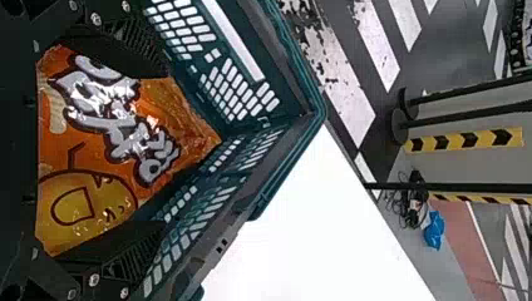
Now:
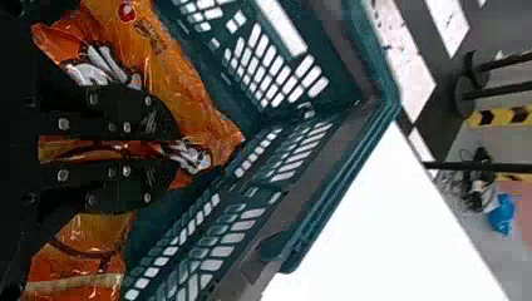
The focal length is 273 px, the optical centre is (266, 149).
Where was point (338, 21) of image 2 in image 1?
[283, 58]
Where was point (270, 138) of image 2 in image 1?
[236, 143]
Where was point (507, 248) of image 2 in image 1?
[438, 260]
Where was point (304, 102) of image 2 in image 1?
[262, 116]
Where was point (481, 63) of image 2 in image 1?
[411, 98]
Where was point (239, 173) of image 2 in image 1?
[212, 169]
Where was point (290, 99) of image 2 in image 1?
[252, 113]
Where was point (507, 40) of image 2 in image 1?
[430, 79]
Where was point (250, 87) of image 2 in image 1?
[220, 104]
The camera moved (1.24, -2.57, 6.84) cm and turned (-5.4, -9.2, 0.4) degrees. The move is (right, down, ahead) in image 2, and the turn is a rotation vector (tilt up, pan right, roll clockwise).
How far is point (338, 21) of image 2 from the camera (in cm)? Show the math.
In image 1: (283, 58)
Lens distortion: small
Without the rotation = (283, 58) rotated by (5.4, 9.2, -0.4) degrees = (329, 25)
Parallax in x = 329 − 338 = -9 px, too small to triangulate
Depth by eye ≈ 14.6 cm
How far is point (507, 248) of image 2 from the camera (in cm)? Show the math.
In image 1: (438, 260)
Lens distortion: small
Without the rotation = (438, 260) rotated by (5.4, 9.2, -0.4) degrees = (500, 241)
Parallax in x = 500 − 507 = -7 px, too small to triangulate
Depth by eye ≈ 247.8 cm
